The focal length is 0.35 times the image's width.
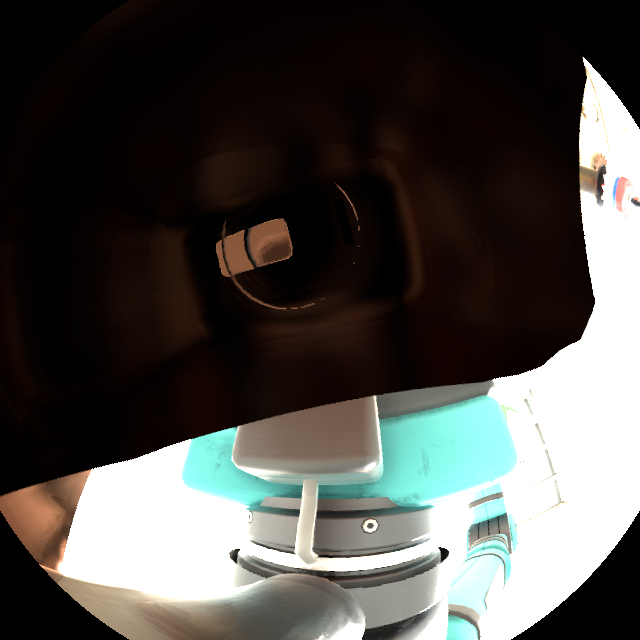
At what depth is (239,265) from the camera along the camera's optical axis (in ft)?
0.206

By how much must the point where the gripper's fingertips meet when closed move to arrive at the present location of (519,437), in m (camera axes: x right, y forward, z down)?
(2.657, 1.696, 1.591)

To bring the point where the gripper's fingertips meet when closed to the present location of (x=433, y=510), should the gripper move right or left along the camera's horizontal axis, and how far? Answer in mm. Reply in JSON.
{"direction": "right", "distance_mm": 20}

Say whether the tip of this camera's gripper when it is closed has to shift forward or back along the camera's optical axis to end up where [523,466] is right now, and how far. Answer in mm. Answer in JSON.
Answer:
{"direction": "forward", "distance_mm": 1402}

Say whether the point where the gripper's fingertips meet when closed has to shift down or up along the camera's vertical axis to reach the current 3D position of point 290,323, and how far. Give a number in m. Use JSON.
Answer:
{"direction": "down", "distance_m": 0.020}

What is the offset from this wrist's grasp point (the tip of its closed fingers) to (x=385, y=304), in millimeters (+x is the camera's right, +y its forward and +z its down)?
(5, -102, 15)

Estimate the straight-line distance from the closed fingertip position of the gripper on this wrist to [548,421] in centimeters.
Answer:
321.1

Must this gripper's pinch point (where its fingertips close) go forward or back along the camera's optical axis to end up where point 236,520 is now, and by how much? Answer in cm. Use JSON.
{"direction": "forward", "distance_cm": 169.1}

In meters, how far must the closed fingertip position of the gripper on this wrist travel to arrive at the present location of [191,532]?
2.901

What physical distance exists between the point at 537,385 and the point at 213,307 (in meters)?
3.478

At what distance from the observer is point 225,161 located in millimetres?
34

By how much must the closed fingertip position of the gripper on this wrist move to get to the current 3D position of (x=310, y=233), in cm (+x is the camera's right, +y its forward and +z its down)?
(-1.4, -9.9, -0.5)

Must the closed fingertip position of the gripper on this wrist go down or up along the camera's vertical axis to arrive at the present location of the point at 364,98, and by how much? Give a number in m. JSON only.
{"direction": "up", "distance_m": 0.016}

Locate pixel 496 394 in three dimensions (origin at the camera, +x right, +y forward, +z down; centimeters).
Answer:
(224.9, 212.9, 94.9)

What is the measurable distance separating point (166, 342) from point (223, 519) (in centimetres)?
309.1

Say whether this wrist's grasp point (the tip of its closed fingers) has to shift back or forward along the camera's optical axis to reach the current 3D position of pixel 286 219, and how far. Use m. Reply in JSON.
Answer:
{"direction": "back", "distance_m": 0.099}

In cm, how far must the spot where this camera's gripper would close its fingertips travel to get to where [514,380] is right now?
307.4

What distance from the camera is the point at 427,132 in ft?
0.078

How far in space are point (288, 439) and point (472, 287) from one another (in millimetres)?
42

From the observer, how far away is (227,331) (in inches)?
2.62
